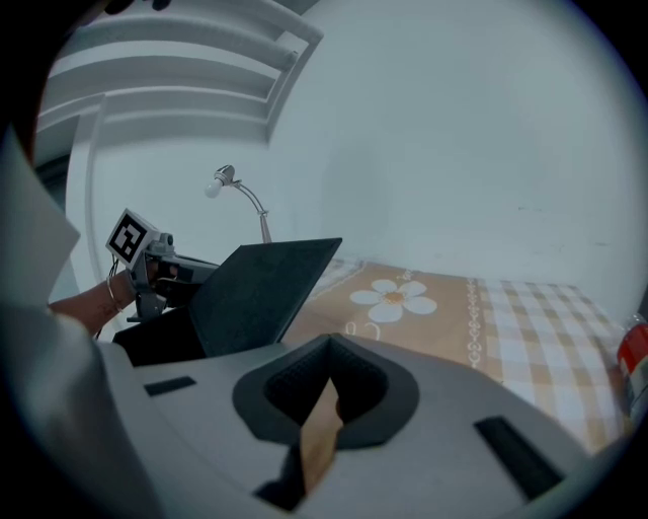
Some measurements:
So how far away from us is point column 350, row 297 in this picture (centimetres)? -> Around 33.5 cm.
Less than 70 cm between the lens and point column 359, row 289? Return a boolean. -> True
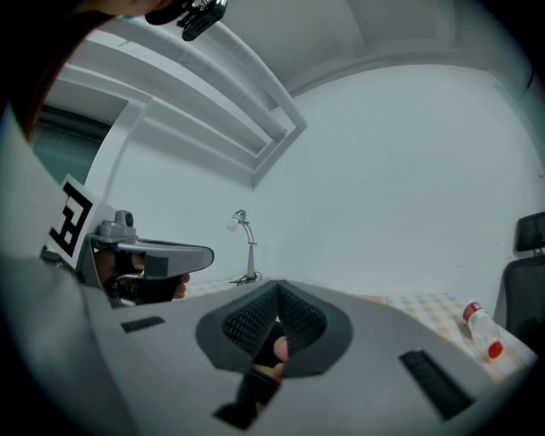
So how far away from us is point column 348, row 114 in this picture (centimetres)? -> Around 67.2 cm.
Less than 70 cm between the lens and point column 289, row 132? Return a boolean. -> False
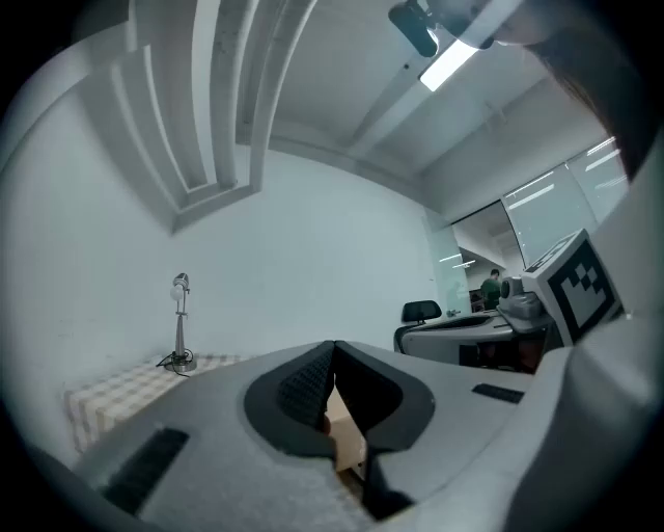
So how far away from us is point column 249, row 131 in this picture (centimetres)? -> Around 115.4 cm.
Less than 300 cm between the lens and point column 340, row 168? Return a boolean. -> True
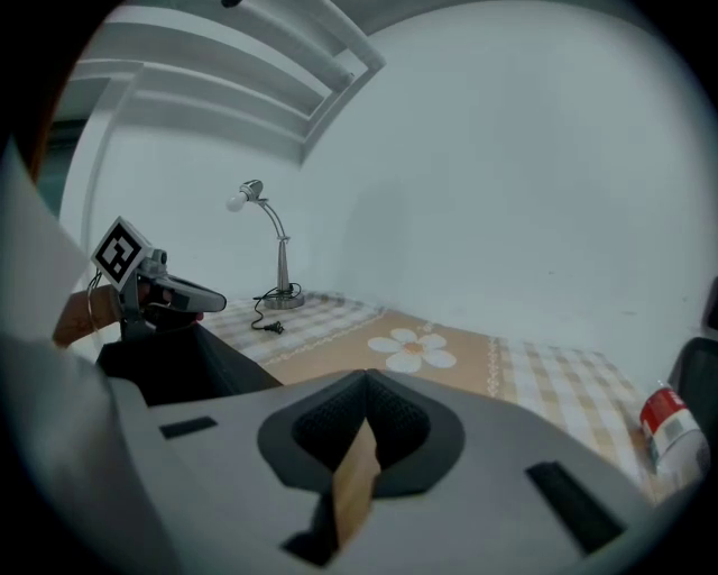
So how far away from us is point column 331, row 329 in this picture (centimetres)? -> Around 41.0 cm.
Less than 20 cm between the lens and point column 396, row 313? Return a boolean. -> False
